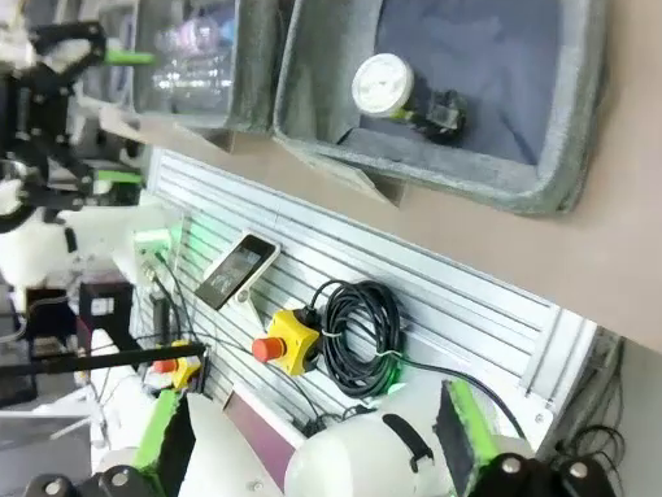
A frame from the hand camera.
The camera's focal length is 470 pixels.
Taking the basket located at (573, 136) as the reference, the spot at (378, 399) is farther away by 33.0 centimetres.
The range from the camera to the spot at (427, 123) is 38.0 centimetres.
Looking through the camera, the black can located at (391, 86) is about 32.7 centimetres away.
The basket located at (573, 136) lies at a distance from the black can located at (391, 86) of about 13.4 centimetres.
